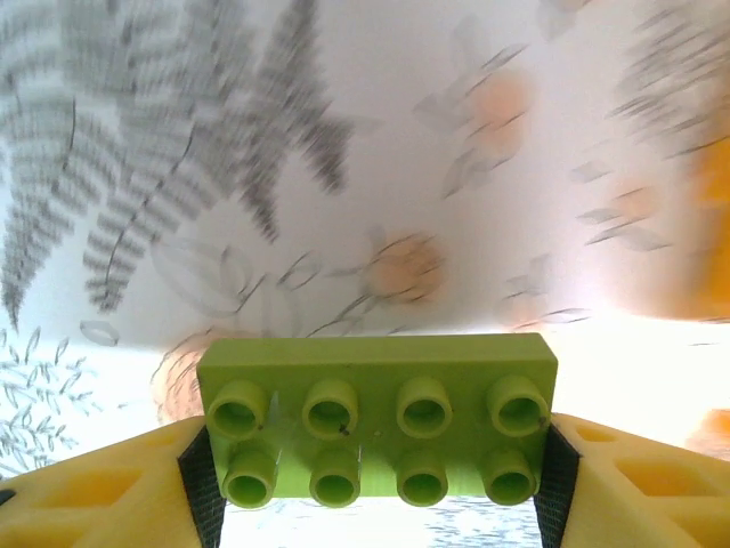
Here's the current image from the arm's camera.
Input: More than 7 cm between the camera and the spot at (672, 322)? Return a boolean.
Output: True
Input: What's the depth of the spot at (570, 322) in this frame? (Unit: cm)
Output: Approx. 11.6 cm.
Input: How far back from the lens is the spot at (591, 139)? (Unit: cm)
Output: Approx. 10.4 cm.
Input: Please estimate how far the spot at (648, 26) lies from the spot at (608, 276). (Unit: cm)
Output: Approx. 5.8 cm.
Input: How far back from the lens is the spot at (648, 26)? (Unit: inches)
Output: Approx. 3.9 in.
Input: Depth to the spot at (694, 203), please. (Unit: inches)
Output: Approx. 4.3 in.
